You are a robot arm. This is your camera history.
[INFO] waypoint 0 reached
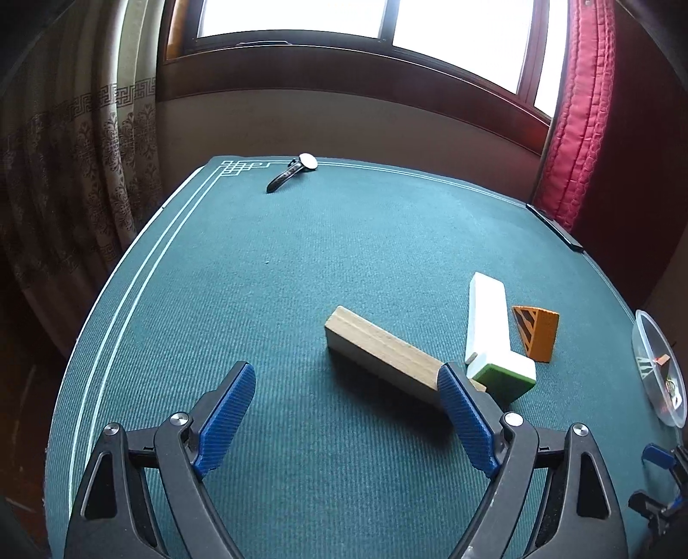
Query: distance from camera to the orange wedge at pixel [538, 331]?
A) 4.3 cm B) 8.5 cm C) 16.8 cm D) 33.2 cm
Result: C) 16.8 cm
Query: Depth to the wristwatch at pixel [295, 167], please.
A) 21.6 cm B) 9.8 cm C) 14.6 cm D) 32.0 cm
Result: D) 32.0 cm
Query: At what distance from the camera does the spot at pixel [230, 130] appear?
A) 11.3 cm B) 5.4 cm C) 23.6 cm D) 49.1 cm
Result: D) 49.1 cm
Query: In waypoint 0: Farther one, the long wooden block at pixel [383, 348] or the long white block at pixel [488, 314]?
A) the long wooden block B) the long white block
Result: B) the long white block
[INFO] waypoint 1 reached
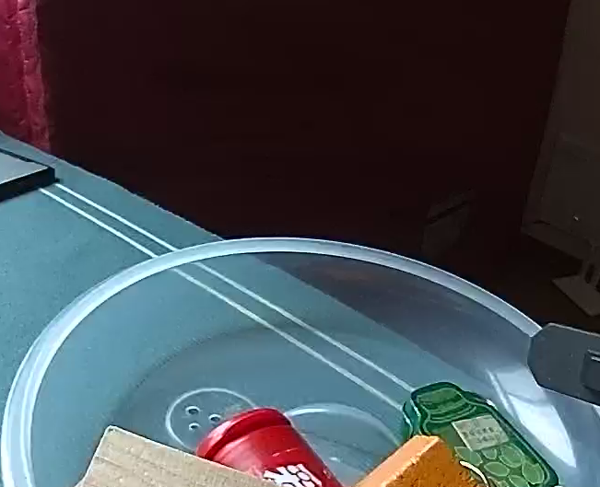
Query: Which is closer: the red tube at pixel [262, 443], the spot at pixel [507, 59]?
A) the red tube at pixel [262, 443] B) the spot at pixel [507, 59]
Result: A) the red tube at pixel [262, 443]
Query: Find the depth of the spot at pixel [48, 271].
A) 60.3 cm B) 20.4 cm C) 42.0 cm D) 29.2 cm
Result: D) 29.2 cm
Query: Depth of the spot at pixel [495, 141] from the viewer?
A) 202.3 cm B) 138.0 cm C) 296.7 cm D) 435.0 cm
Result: B) 138.0 cm
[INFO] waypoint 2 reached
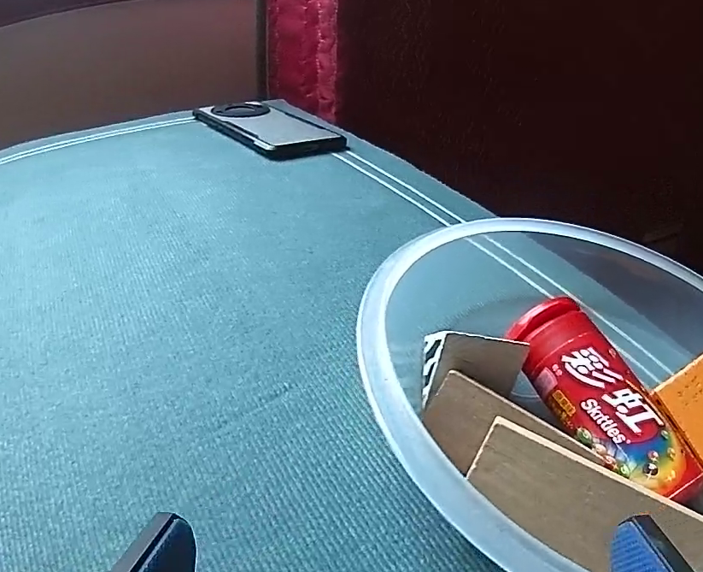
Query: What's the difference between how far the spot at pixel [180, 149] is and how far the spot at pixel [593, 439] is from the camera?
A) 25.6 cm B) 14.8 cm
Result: A) 25.6 cm
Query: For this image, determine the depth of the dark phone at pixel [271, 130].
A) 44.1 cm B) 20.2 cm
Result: A) 44.1 cm
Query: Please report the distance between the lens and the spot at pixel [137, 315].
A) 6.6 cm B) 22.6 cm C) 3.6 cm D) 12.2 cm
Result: B) 22.6 cm
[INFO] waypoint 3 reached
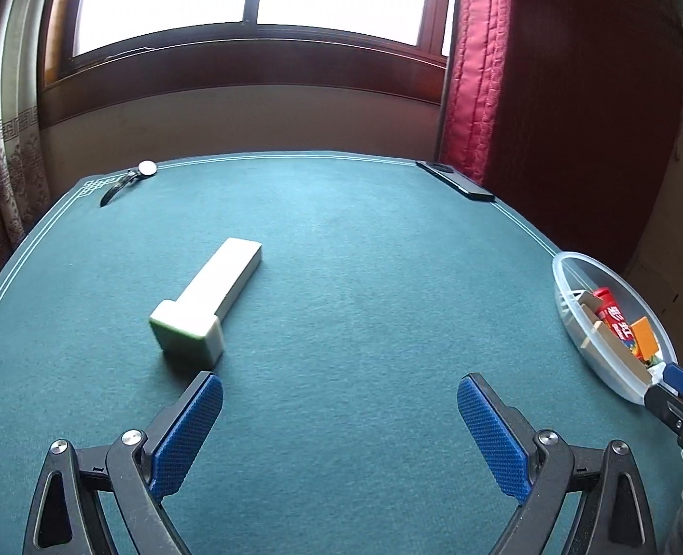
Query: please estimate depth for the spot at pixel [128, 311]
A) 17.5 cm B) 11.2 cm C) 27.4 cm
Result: A) 17.5 cm
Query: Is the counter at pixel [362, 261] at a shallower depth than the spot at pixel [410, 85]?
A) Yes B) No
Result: A) Yes
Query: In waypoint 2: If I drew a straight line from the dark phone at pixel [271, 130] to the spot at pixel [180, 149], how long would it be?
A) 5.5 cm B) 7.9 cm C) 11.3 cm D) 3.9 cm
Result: B) 7.9 cm
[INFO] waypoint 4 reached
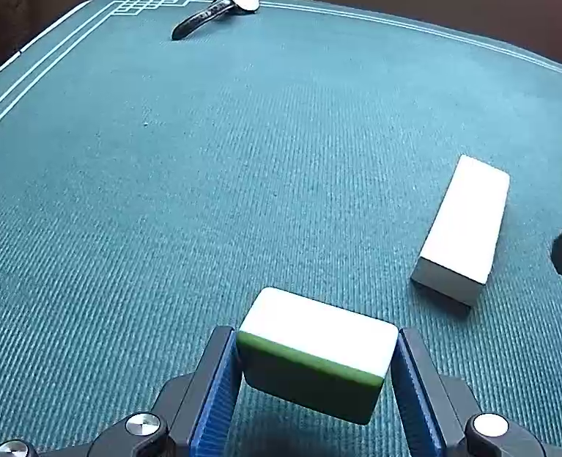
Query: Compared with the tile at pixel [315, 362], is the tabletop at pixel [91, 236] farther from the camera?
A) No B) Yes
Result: B) Yes
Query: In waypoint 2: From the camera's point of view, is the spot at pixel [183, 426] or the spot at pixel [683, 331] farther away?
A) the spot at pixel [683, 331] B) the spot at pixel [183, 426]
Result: A) the spot at pixel [683, 331]
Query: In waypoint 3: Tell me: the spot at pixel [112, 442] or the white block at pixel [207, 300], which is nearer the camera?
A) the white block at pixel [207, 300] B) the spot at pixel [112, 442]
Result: B) the spot at pixel [112, 442]
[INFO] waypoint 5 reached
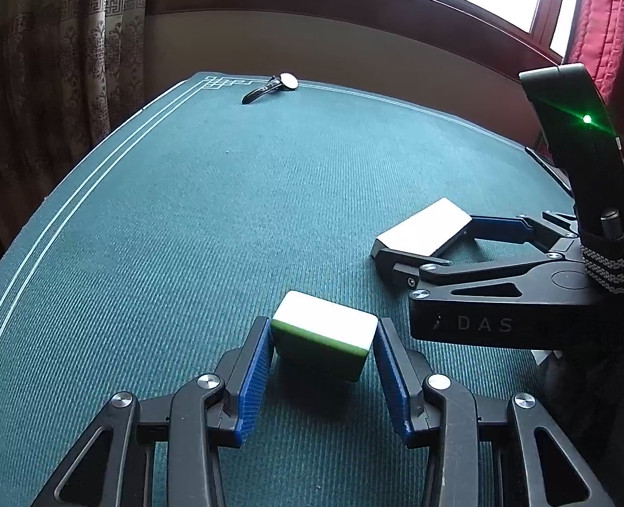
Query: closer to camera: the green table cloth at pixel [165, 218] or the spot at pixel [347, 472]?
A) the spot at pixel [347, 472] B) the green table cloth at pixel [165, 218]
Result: A) the spot at pixel [347, 472]
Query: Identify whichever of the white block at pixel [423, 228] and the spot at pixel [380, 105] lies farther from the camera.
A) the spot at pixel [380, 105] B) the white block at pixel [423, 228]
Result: A) the spot at pixel [380, 105]
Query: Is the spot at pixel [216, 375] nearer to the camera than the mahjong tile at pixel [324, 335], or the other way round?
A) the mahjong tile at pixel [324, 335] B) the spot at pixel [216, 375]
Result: B) the spot at pixel [216, 375]
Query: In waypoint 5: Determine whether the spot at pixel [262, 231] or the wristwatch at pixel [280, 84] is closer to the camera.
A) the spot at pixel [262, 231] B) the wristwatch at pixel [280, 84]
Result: A) the spot at pixel [262, 231]
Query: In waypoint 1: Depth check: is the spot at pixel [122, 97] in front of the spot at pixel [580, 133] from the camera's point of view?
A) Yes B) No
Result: A) Yes
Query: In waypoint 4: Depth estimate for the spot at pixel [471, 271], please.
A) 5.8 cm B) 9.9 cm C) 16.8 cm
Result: C) 16.8 cm
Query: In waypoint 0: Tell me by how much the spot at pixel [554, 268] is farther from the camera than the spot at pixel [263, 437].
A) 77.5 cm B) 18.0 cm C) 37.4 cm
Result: B) 18.0 cm
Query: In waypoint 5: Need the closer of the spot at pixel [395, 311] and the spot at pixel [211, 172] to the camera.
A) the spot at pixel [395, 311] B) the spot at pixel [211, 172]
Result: A) the spot at pixel [395, 311]
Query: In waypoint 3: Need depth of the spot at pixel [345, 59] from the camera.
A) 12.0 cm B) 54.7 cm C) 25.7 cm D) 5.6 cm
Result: B) 54.7 cm
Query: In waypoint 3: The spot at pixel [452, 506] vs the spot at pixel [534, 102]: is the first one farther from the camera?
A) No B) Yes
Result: A) No
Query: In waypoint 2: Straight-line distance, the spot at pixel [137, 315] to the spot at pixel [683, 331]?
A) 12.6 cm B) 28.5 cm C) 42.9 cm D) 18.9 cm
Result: B) 28.5 cm
